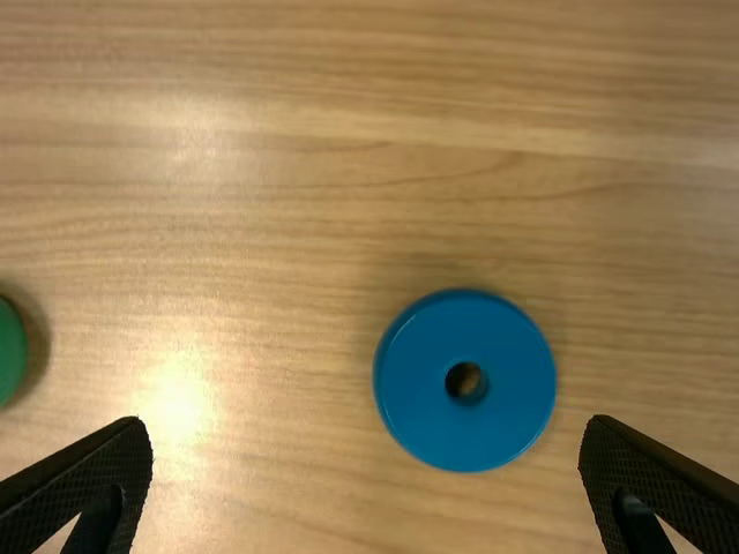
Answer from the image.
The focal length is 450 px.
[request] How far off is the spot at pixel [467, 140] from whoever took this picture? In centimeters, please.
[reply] Approximately 18.2 centimeters.
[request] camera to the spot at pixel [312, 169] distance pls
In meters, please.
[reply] Approximately 0.184 meters.
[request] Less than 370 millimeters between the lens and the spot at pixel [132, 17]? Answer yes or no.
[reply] Yes.
